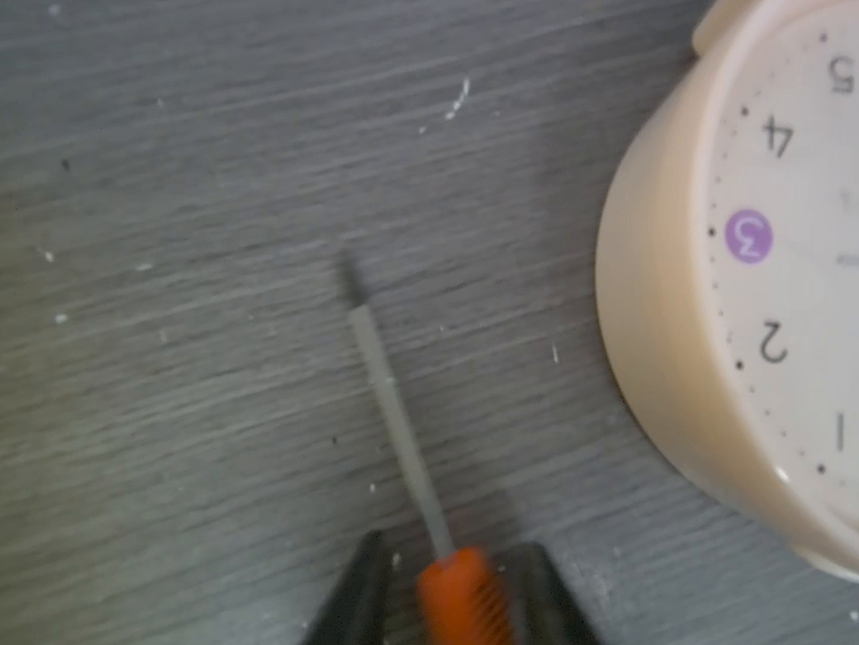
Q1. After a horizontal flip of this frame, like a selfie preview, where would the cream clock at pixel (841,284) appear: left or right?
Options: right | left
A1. left

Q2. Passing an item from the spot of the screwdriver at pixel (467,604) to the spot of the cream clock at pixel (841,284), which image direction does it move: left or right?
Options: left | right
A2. right

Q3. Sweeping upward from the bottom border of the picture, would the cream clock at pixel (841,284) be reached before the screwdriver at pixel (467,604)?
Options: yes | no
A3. no

